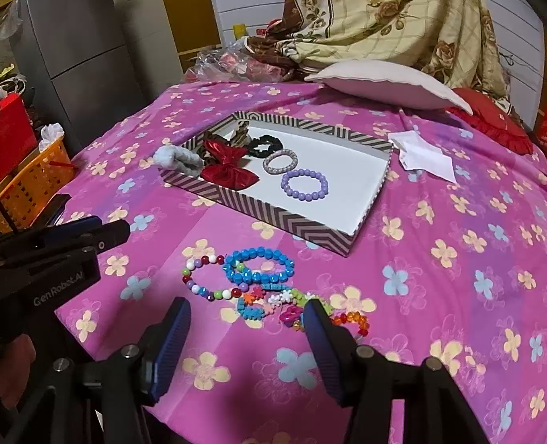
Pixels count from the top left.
Q: How far back from the lens is point (140, 67)? Measure in centimeters. Return JSON.
A: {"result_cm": 137.5}
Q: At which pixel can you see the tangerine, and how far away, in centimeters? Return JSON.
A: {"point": null, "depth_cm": null}
Q: depth check: point (287, 152) vs the striped cardboard tray at (288, 217), which is farther
Return JSON.
A: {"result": "point (287, 152)"}
